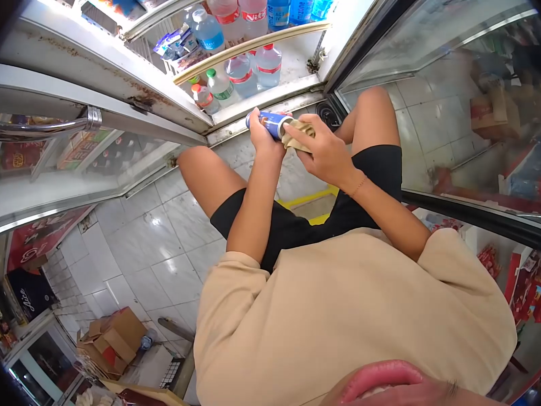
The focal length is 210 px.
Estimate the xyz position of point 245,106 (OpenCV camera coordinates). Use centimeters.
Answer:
(-10.8, -39.8, 79.6)

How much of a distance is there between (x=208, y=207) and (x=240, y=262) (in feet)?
0.530

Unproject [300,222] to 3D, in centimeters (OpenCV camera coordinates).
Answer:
(7.5, 4.8, 50.8)

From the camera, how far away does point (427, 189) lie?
3.247 feet

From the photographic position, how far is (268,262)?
0.431 m

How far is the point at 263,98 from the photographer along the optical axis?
783 mm

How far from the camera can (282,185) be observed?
1016 mm

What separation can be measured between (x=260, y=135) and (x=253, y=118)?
0.051 m

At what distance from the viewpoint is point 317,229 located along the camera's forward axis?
49.4 cm

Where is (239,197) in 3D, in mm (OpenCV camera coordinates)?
(-66, -11, 440)

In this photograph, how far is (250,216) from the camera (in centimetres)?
40.7

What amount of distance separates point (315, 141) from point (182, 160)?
31.5 cm

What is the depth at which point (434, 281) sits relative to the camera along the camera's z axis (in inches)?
8.21

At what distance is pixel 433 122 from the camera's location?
988mm

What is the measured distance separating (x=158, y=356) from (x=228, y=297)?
177.1 cm

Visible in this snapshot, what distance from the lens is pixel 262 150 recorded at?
0.413m
